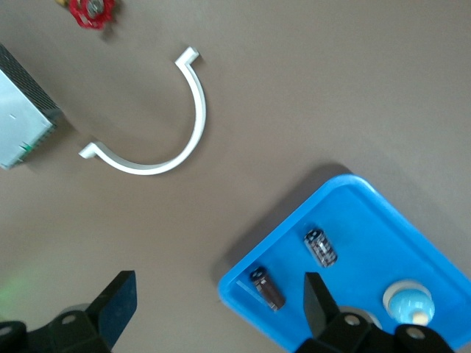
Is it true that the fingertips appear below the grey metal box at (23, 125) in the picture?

Yes

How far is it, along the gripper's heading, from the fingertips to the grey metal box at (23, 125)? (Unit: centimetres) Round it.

19 centimetres

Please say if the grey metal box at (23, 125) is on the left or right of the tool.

Left

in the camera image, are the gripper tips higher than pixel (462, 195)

No

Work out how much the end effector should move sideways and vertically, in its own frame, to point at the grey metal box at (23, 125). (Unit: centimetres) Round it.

25 centimetres left, 11 centimetres up

